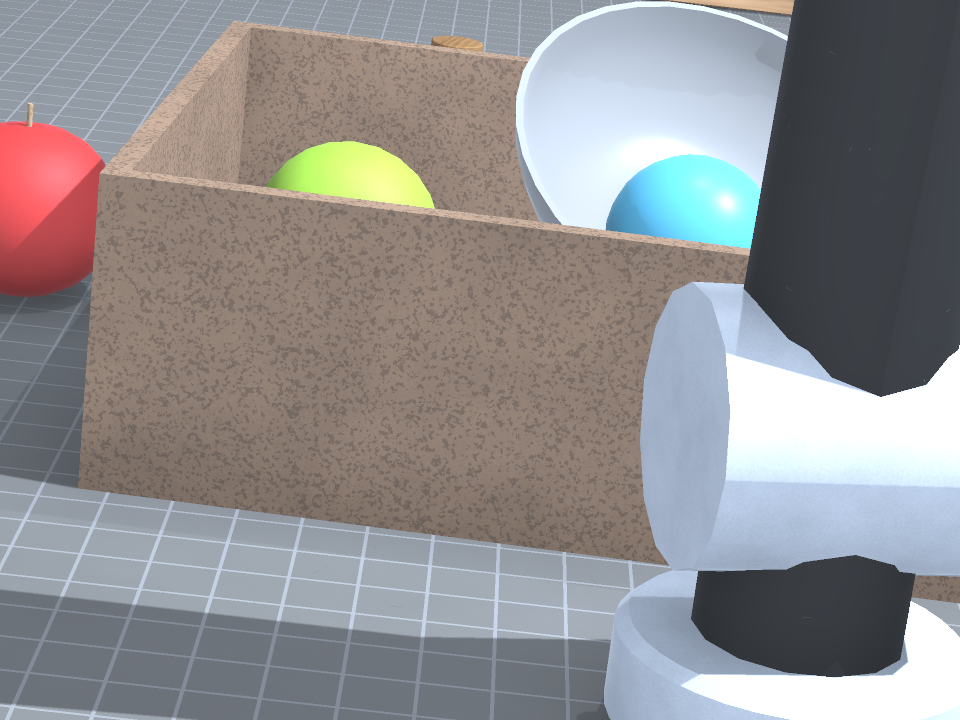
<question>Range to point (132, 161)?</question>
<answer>92.9 cm.</answer>
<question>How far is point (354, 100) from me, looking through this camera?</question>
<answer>119.1 cm.</answer>
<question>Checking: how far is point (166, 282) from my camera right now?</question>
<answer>91.9 cm.</answer>
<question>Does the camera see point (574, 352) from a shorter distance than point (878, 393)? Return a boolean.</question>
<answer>False</answer>
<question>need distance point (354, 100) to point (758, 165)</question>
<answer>21.2 cm.</answer>
